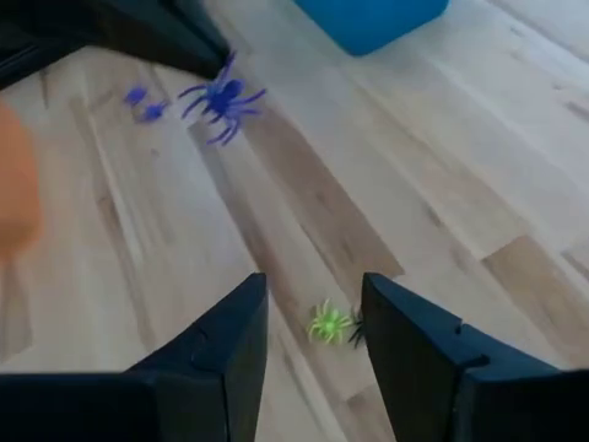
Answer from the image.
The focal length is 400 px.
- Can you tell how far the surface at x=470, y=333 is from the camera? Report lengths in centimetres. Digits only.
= 7.2
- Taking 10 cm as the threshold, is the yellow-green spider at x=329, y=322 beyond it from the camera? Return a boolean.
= true
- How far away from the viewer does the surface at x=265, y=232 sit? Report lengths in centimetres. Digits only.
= 31.0
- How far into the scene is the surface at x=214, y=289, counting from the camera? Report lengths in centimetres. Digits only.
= 29.5
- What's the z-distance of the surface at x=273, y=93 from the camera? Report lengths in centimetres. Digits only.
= 38.2
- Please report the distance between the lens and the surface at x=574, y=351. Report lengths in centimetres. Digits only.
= 23.2
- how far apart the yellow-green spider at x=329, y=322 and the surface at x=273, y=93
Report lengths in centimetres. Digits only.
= 22.6
